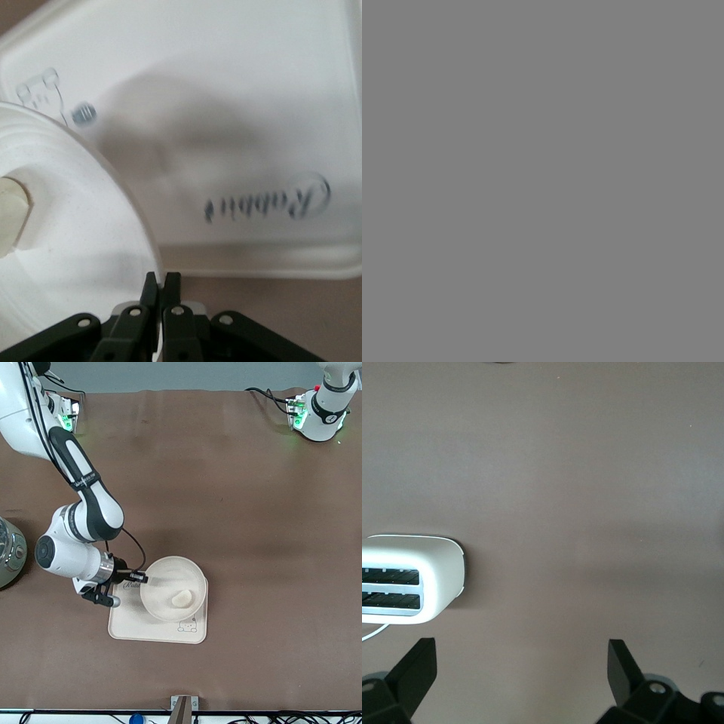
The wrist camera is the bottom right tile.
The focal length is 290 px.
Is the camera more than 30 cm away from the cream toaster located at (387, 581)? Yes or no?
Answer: Yes
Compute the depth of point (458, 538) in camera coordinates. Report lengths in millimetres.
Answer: 622
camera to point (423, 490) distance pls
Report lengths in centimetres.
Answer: 60.8
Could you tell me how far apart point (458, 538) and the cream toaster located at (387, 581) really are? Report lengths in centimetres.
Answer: 17.2
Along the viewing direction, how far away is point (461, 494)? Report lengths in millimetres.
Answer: 608
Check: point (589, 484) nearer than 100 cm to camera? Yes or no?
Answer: Yes
